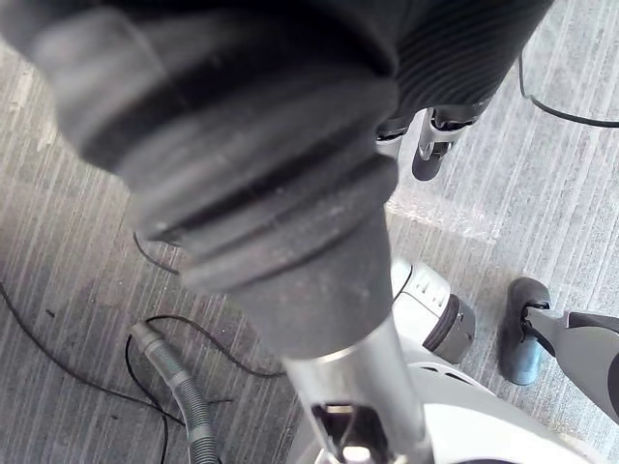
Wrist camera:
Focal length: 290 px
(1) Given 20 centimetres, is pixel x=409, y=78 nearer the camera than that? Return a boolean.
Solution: true
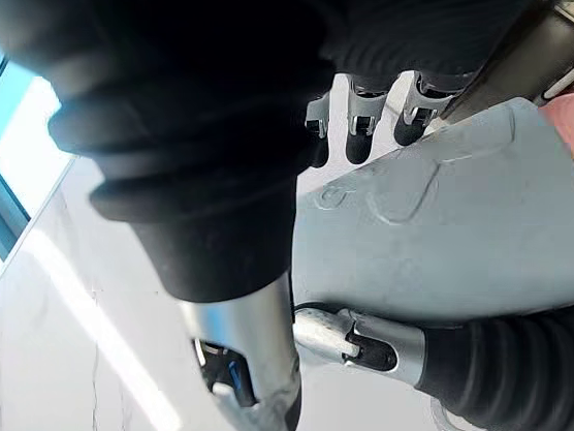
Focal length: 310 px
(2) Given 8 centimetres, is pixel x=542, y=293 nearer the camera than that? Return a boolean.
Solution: false
